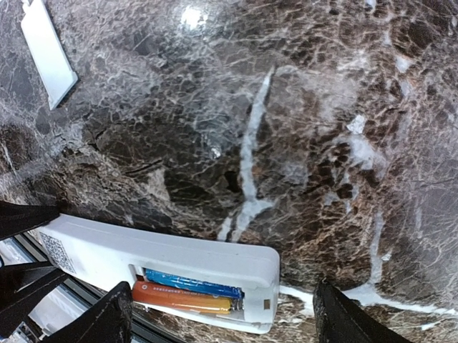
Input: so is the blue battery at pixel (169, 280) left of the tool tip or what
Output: Yes
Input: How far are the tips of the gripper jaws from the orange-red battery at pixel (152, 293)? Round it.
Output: 3 cm
